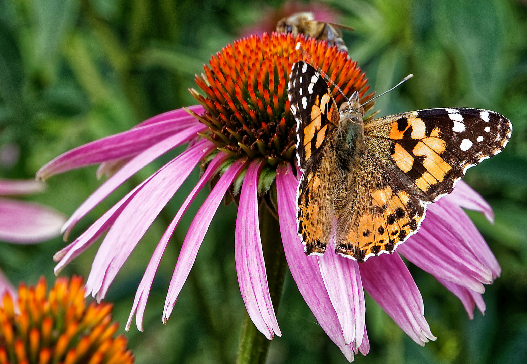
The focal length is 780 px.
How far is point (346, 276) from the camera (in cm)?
14.0
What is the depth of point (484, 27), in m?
0.208
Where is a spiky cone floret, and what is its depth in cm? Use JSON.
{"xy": [264, 92], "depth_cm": 16.4}
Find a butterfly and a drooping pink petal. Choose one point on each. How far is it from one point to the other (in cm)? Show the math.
Butterfly: pixel (378, 164), depth: about 16.2 cm
Drooping pink petal: pixel (253, 256), depth: about 14.3 cm
Offset in the image plane: about 3.1 cm
Depth offset = 16.2 - 14.3 = 1.9 cm
Total distance = sqrt(offset in the image plane^2 + depth offset^2) = sqrt(3.1^2 + 1.9^2) = 3.6 cm
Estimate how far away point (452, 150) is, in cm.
15.2
